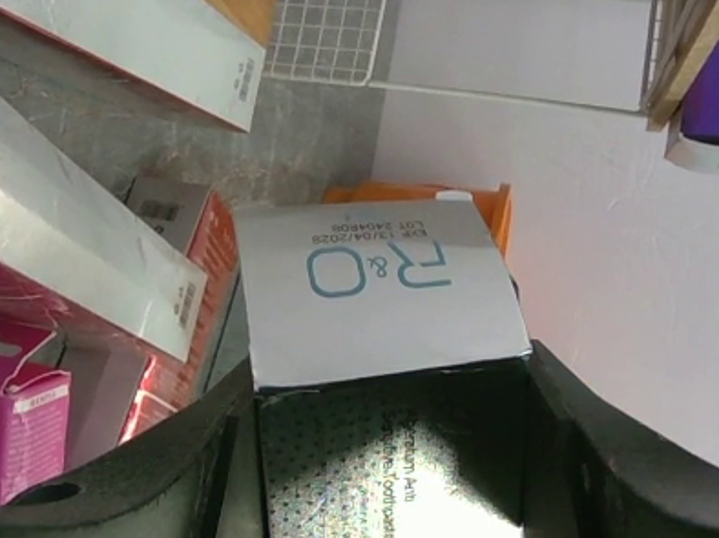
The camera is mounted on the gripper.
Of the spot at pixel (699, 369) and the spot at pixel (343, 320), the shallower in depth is the spot at pixel (343, 320).
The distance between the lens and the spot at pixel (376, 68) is 0.786 m.
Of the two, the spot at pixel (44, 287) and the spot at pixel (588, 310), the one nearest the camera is the spot at pixel (44, 287).
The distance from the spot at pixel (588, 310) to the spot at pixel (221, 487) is 0.800 m.
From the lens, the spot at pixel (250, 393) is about 0.112 m away.
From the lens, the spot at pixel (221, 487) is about 0.088 m away.
